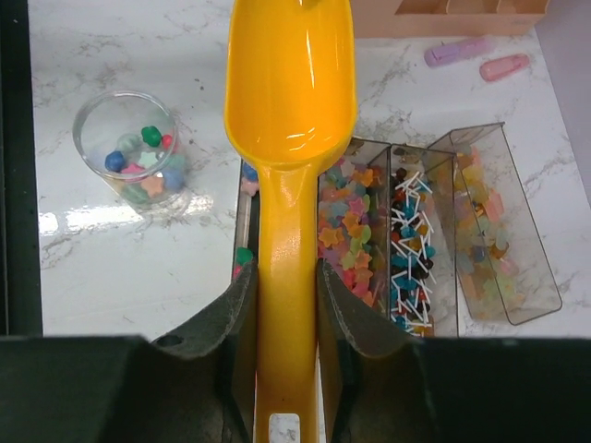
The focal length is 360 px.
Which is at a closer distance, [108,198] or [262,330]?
[262,330]

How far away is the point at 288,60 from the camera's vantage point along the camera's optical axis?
0.554 ft

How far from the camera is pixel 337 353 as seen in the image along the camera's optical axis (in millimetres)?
73

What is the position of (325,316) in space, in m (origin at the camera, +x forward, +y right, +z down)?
(0.099, 0.009, 0.026)

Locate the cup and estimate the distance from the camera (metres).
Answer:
[139,152], 0.388 metres

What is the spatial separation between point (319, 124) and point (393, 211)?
11.64 inches

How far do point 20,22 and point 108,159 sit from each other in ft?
0.655

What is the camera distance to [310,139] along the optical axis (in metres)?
0.155

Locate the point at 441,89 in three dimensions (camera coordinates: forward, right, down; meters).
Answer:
(0.503, 0.207, -0.186)

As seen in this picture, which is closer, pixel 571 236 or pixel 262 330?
pixel 262 330

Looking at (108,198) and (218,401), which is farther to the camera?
(108,198)

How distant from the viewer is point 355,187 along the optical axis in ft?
1.419

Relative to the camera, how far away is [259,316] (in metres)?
0.126

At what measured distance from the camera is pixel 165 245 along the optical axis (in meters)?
0.391

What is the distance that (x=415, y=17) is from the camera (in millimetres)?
471

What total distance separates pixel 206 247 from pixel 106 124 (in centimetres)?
15.9

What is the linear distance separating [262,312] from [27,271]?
35.1 centimetres

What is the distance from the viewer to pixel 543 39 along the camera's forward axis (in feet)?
1.799
